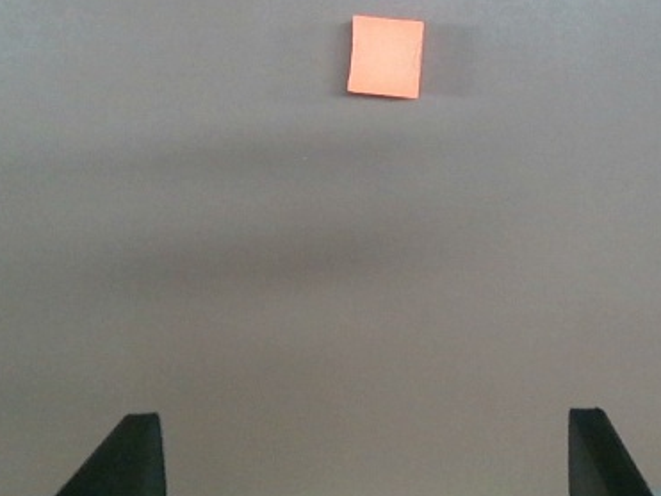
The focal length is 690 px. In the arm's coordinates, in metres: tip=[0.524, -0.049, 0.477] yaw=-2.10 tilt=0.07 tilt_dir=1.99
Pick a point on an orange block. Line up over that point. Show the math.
Orange block: pixel (385, 57)
Where the gripper would land: (418, 142)
Gap right in the picture ≈ -0.026 m
Gap up in the picture ≈ 0.078 m
Picture right, in the arm's axes = (cos(yaw), sin(yaw)) = (cos(-2.10), sin(-2.10)) = (-0.505, -0.863)
Picture up, in the arm's axes = (-sin(yaw), cos(yaw)) = (0.863, -0.505)
Move = gap right × picture right + gap up × picture up = -0.026 × (-0.505, -0.863) + 0.078 × (0.863, -0.505) = (0.080, -0.017) m
Target = tip + move = (0.524, -0.049) + (0.080, -0.017) = (0.604, -0.066) m
Distance to move = √(0.080² + (-0.017)²) = 0.082 m
Lined up to begin with (within 0.02 m)? 0.082 ≥ 0.02, so no
